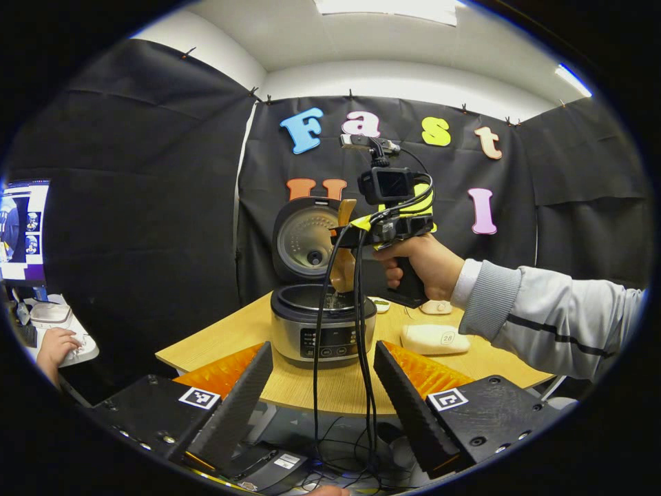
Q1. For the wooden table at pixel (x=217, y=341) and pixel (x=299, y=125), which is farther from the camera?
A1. Pixel (x=299, y=125)

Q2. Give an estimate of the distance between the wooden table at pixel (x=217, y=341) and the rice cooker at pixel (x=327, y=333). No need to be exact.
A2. 29 cm

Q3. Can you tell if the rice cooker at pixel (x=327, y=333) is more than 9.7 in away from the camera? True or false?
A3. True

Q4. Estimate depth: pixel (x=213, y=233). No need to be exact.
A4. 99 cm

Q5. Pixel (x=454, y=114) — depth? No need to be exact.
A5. 98 cm

